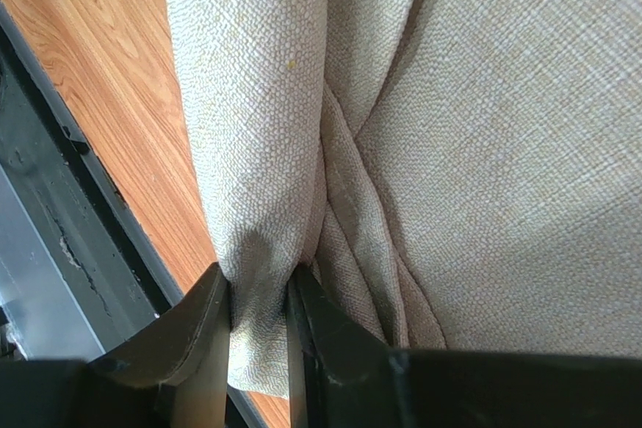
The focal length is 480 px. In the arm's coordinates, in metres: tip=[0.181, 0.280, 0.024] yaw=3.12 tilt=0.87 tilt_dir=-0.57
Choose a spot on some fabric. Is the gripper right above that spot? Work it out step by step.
Fabric: at (458, 111)
Spot straight below the gripper: (290, 254)
Offset right in the picture ~ 0.049 m
Offset up in the picture ~ 0.058 m
Picture right, in the arm's axes = (cos(yaw), sin(yaw)) = (cos(3.12), sin(3.12)) = (-1.000, 0.022)
Picture up, in the arm's axes = (-sin(yaw), cos(yaw)) = (-0.022, -1.000)
Move = offset right * picture right + offset up * picture up = 0.049 * (-1.000, 0.022) + 0.058 * (-0.022, -1.000) = (-0.050, -0.057) m
New position = tip + move = (0.181, 0.280) + (-0.050, -0.057) = (0.131, 0.223) m
Length of the move = sqrt((-0.050)**2 + (-0.057)**2) = 0.076 m
Lined up (within 0.02 m)? 0.076 >= 0.02, so no
